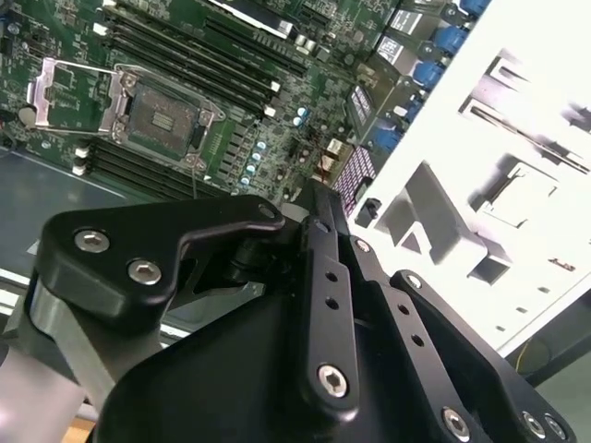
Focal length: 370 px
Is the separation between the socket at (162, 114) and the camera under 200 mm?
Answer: no
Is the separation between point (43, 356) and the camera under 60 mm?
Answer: no
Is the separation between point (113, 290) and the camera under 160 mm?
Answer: yes
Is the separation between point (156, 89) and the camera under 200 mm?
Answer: no
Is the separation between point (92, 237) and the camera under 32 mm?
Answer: no
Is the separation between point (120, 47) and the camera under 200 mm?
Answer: no
